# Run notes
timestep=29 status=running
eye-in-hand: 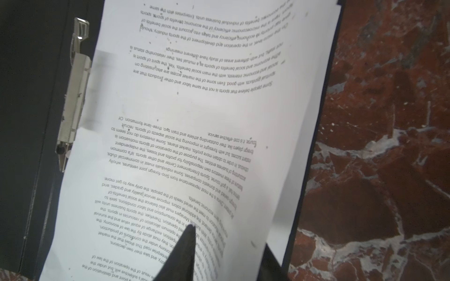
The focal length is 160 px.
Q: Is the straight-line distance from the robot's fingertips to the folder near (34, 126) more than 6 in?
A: yes
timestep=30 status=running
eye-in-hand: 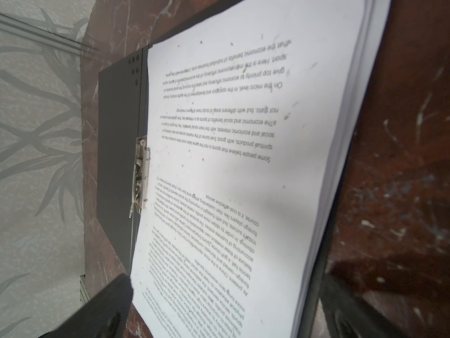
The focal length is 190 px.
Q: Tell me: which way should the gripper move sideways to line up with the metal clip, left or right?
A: left
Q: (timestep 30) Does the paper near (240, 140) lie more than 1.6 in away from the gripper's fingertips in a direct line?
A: yes
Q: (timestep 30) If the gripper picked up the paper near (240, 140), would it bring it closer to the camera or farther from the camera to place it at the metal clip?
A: farther
